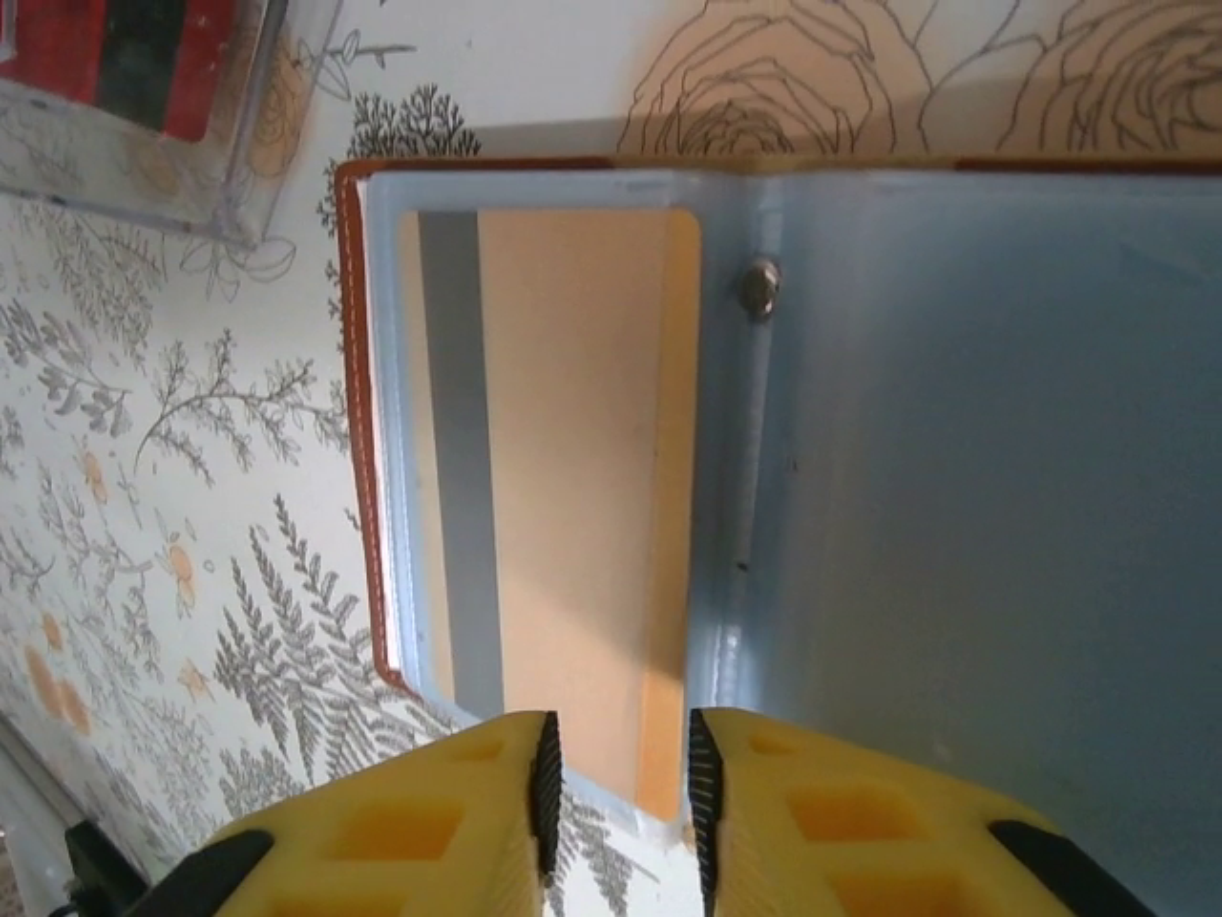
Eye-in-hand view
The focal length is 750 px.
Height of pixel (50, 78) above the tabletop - 0.030 m
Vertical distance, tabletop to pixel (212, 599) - 0.000 m
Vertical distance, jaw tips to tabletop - 0.024 m
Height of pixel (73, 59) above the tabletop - 0.027 m
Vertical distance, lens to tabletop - 0.087 m
